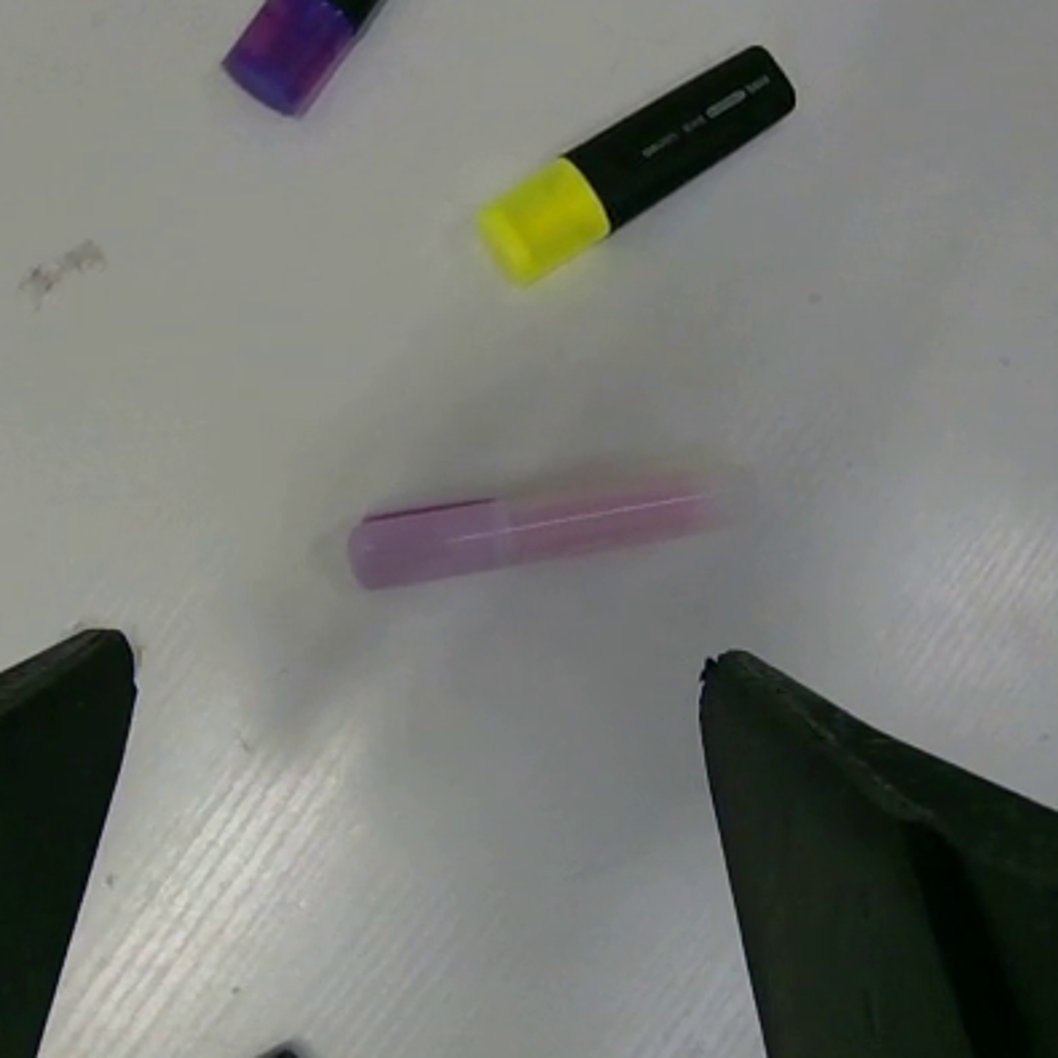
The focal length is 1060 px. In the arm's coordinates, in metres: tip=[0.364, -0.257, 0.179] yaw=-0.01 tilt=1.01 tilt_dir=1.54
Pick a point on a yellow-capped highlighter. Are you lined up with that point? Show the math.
Yellow-capped highlighter: pixel (676, 137)
Going straight down, the gripper lands at: (415, 672)
Offset right in the picture ≈ 0.076 m
Offset up in the picture ≈ 0.158 m
Picture right, in the arm's axes = (cos(yaw), sin(yaw)) = (cos(-0.01), sin(-0.01)) = (1.000, -0.010)
Picture up, in the arm's axes = (-sin(yaw), cos(yaw)) = (0.010, 1.000)
Move = offset right × picture right + offset up × picture up = 0.076 × (1.000, -0.010) + 0.158 × (0.010, 1.000) = (0.078, 0.157) m
Goal = tip + move = (0.364, -0.257) + (0.078, 0.157) = (0.442, -0.100) m
Length of the move = √(0.078² + 0.157²) = 0.175 m
Lined up (within 0.02 m)? 0.175 ≥ 0.02, so no
